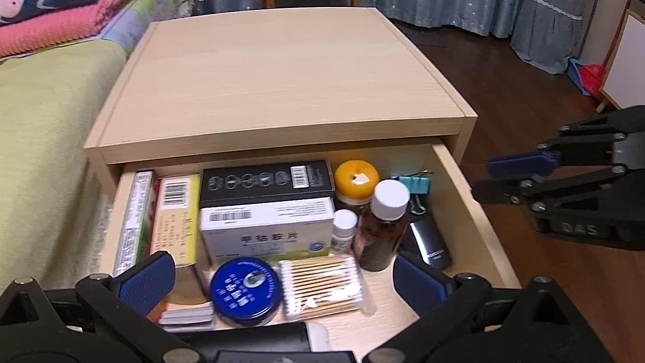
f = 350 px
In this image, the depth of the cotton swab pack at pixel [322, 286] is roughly three hundred four millimetres.
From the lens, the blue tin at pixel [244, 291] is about two hundred ninety-two millimetres away.
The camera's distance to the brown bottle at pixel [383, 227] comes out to two hundred eighty-seven millimetres.
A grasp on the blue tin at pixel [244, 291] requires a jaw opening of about sixty-four millimetres.
